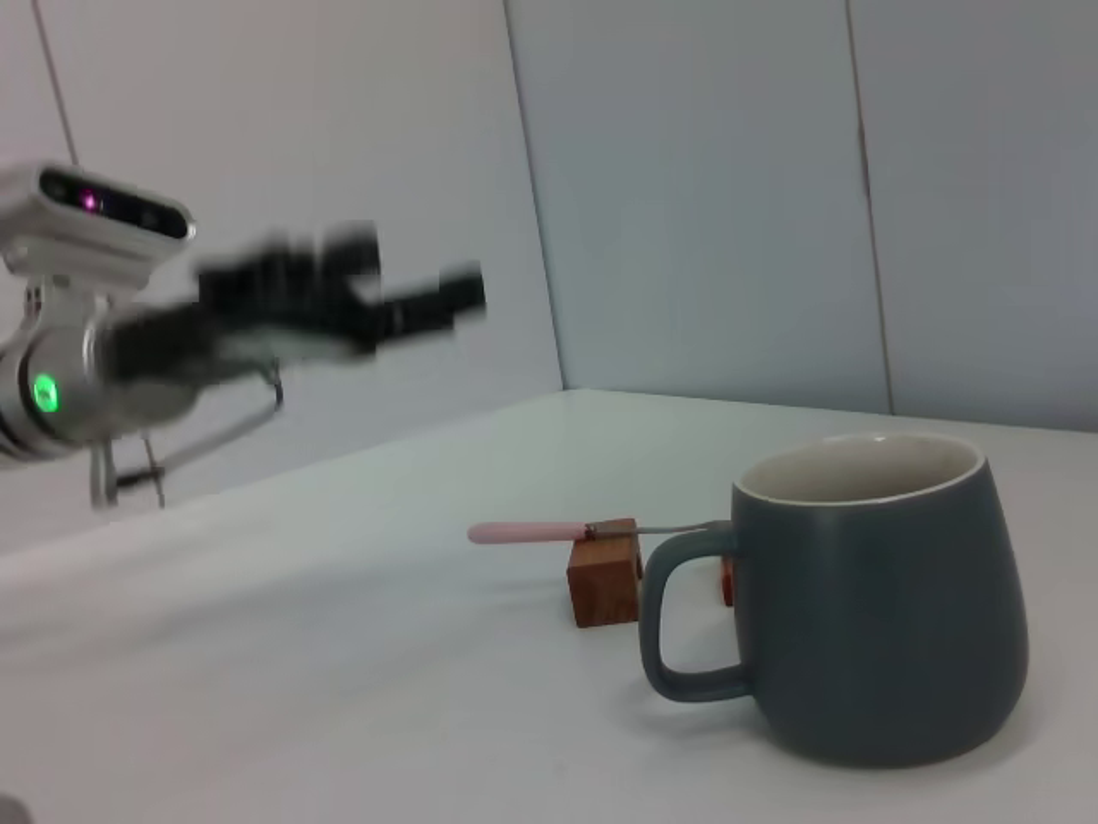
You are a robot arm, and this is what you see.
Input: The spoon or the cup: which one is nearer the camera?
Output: cup
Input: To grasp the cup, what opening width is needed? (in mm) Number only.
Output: 120
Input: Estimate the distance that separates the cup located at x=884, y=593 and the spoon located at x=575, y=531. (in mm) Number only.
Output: 209
